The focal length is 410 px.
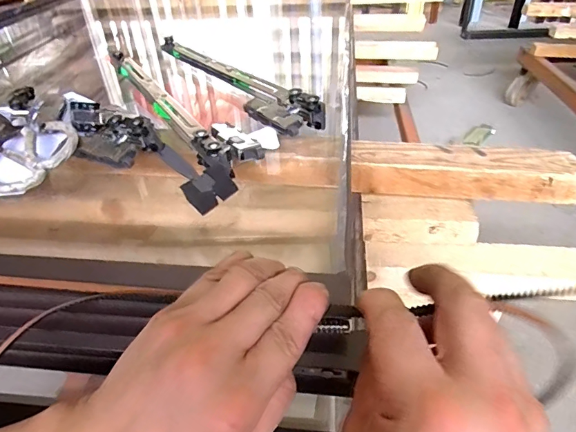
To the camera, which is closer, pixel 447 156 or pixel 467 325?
pixel 467 325

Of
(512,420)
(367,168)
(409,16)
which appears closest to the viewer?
(512,420)

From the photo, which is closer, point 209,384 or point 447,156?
point 209,384

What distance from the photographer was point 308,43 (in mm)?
2691

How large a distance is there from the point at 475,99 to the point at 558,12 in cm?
42.3

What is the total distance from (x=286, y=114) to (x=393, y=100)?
1.00m

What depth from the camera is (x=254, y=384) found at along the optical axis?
0.18 meters

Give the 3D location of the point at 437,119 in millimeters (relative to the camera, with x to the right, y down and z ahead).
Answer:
(591, -384, 1632)

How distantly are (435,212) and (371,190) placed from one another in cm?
9.4

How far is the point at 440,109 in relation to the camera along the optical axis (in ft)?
5.60

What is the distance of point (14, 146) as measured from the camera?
1.419 ft

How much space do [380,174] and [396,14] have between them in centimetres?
102.4

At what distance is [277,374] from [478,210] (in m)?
1.21

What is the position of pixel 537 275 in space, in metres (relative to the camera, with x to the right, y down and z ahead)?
(0.304, 0.073, 0.503)

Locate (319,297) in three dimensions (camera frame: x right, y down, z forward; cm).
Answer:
(1.7, 4.3, 22.1)

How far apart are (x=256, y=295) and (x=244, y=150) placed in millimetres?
197

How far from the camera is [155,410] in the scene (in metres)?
0.18

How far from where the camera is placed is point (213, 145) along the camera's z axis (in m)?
0.36

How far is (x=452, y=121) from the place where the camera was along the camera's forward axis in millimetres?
1616

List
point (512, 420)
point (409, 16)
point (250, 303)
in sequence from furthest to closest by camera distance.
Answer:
1. point (409, 16)
2. point (250, 303)
3. point (512, 420)

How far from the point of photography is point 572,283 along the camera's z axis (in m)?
0.49

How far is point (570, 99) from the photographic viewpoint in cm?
139.5

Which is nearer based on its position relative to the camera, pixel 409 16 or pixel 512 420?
pixel 512 420
